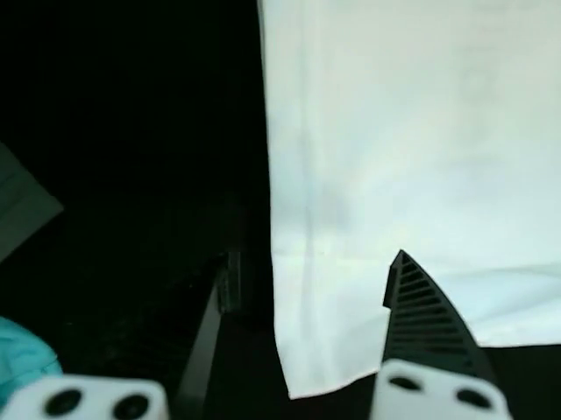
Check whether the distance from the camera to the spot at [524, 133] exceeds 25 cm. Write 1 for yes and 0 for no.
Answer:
0
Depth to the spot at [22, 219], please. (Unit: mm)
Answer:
around 153 mm
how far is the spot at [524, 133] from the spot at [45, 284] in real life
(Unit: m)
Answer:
around 0.212 m
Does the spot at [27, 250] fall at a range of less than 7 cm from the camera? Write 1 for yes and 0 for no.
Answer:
0
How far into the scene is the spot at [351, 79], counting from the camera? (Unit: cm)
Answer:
around 15.4 cm
